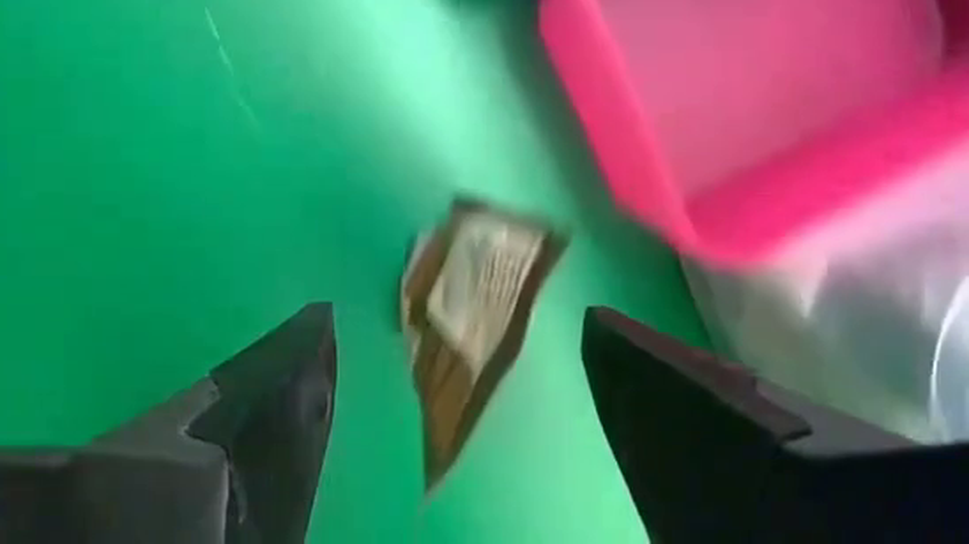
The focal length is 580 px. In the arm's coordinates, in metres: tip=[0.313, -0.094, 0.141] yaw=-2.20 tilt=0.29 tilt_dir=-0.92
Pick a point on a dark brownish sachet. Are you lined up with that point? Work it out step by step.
Dark brownish sachet: pixel (465, 324)
Going straight down, the gripper lands at: (410, 243)
Error right in the image: about 0.011 m
Error up in the image: about -0.017 m
Image right, in the arm's axes = (cos(yaw), sin(yaw)) = (cos(-2.20), sin(-2.20)) = (-0.589, -0.808)
Image up, in the arm's axes = (-sin(yaw), cos(yaw)) = (0.808, -0.589)
Move = error right * image right + error up * image up = 0.011 * (-0.589, -0.808) + (-0.017) * (0.808, -0.589) = (-0.020, 0.001) m
Goal = tip + move = (0.313, -0.094) + (-0.020, 0.001) = (0.293, -0.093) m
Length of the move = sqrt((-0.020)^2 + 0.001^2) = 0.02002 m
Lined up (within 0.02 m)? 0.02002 >= 0.02, so no
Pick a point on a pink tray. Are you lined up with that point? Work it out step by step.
Pink tray: pixel (757, 68)
Going straight down, the gripper lands at: (410, 243)
Error right in the image: about 0.151 m
Error up in the image: about 0.076 m
Image right, in the arm's axes = (cos(yaw), sin(yaw)) = (cos(-2.20), sin(-2.20)) = (-0.589, -0.808)
Image up, in the arm's axes = (-sin(yaw), cos(yaw)) = (0.808, -0.589)
Move = error right * image right + error up * image up = 0.151 * (-0.589, -0.808) + 0.076 * (0.808, -0.589) = (-0.028, -0.167) m
Goal = tip + move = (0.313, -0.094) + (-0.028, -0.167) = (0.285, -0.261) m
Length of the move = sqrt((-0.028)^2 + (-0.167)^2) = 0.169 m
Lined up (within 0.02 m)? 0.169 >= 0.02, so no
